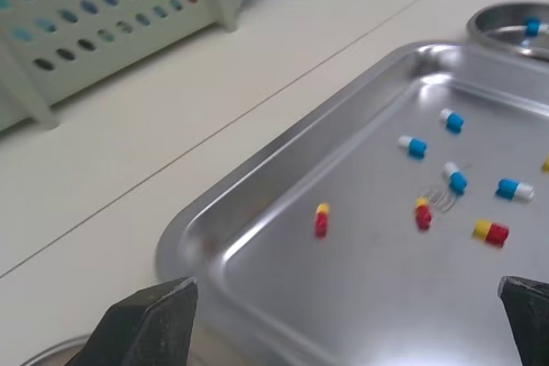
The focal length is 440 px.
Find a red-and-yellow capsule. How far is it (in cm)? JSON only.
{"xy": [487, 231], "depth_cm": 24.5}
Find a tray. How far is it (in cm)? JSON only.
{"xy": [377, 319], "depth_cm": 21.5}
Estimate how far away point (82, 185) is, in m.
0.291
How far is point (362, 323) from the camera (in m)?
0.214
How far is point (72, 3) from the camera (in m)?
0.315
